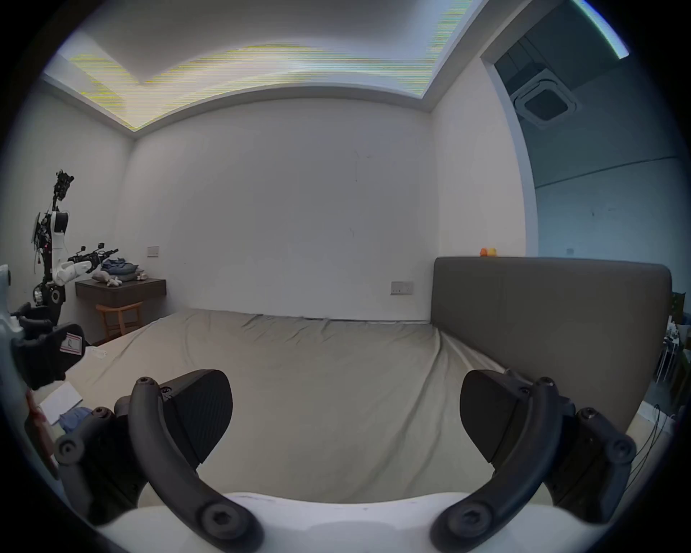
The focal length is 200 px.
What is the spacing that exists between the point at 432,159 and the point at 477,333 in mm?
1391

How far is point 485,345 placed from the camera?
82.0 centimetres

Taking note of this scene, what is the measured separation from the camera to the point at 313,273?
145.0cm

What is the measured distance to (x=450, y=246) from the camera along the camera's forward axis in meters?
1.316

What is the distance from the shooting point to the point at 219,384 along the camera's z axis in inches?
2.89

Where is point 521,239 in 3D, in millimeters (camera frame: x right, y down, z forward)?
(789, -169, 683)

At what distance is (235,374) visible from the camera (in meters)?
0.661

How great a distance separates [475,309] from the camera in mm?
934

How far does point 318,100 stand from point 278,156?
2.188 ft

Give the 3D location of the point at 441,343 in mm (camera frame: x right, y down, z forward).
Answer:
(547, 378, 1050)

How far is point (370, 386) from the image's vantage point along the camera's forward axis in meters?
0.674

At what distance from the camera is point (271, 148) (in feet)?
4.382

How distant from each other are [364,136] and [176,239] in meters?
1.774

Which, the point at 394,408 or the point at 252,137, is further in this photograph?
the point at 252,137

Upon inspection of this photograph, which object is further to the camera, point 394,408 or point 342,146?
point 342,146

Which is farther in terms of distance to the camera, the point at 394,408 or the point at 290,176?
the point at 290,176

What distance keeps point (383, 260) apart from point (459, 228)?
59.0cm

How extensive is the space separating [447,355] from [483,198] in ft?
2.892

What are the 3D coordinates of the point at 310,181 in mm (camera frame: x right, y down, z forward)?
(-254, -705, 1388)

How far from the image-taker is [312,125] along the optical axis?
134.6 centimetres

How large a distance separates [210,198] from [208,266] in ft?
1.794
